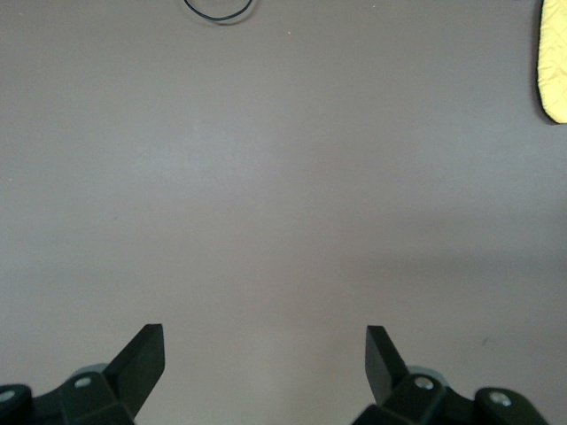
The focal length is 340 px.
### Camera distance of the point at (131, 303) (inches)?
27.5 in

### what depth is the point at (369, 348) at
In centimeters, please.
14.2 cm

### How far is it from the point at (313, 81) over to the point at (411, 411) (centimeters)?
61.3 cm

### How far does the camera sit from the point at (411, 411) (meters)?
0.092 m

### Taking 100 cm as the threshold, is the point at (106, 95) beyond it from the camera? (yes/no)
no

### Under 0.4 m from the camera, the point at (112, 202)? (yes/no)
no

